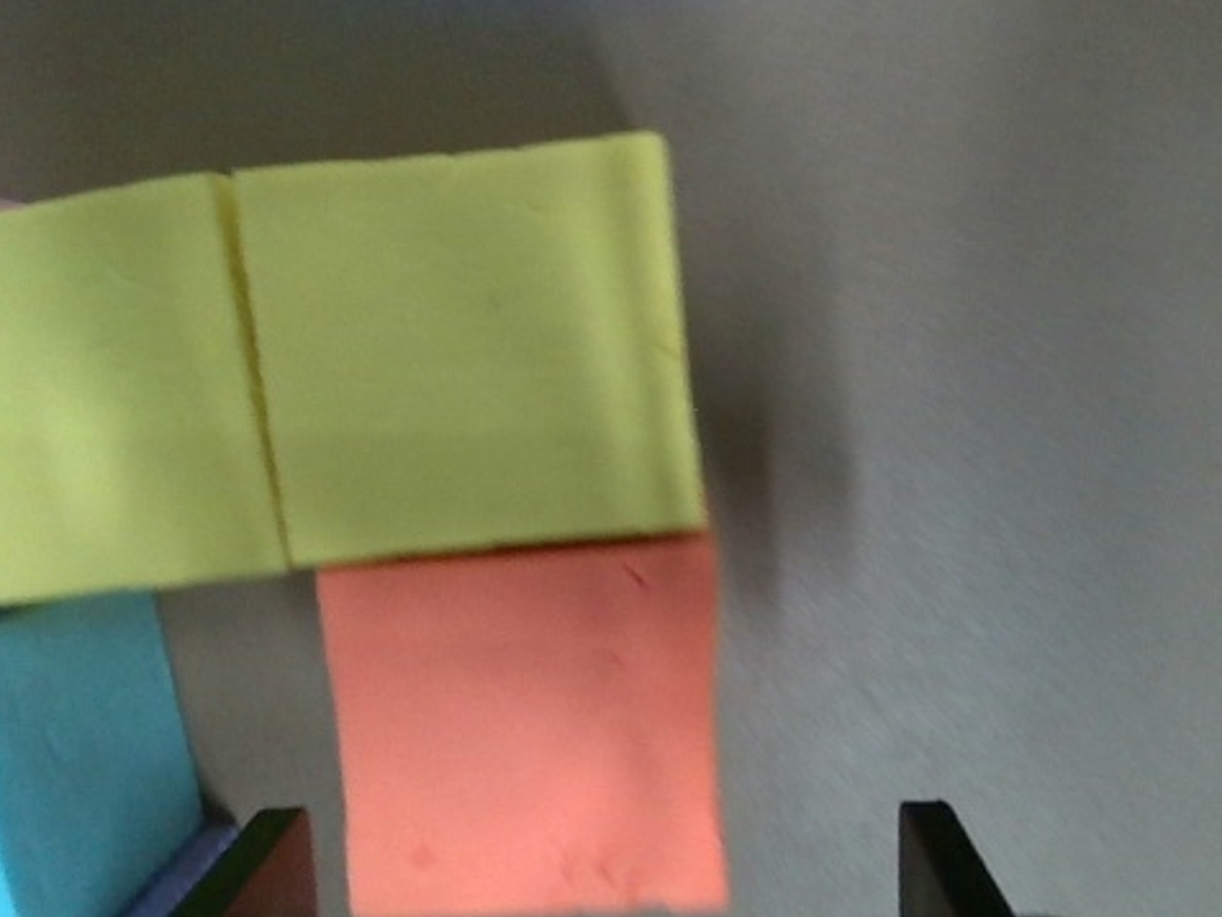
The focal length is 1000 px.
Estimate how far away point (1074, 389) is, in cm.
20.6
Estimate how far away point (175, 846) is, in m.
0.208
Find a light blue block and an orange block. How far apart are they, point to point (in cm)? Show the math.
Light blue block: pixel (19, 769), depth ≈ 16.6 cm
Orange block: pixel (522, 692), depth ≈ 15.4 cm
Difference in the image plane ≈ 8.8 cm
Depth difference = 16.6 − 15.4 = 1.2 cm
Straight-line distance = √(difference in the image plane² + depth difference²) = √(8.8² + 1.2²) = 8.9 cm
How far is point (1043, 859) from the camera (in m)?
0.221
